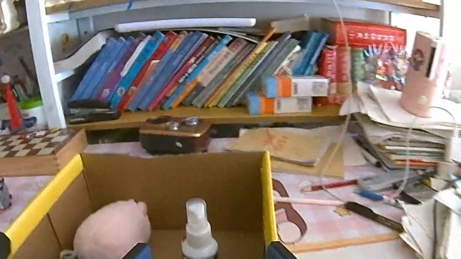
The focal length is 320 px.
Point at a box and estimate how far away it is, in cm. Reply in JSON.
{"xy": [233, 181], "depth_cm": 37.2}
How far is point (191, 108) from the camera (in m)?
0.756
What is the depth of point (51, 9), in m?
0.571
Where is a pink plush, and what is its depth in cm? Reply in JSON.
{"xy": [111, 231], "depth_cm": 31.9}
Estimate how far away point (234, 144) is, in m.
0.644
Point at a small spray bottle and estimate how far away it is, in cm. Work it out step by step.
Position in the image: (200, 248)
Endpoints: (182, 250), (217, 250)
Size in pixels = 217 - 182 = 35 px
Physical size ~ 3.1 cm
Distance = focal length * physical size / size in pixels = 320 * 3.1 / 35 = 28.3 cm
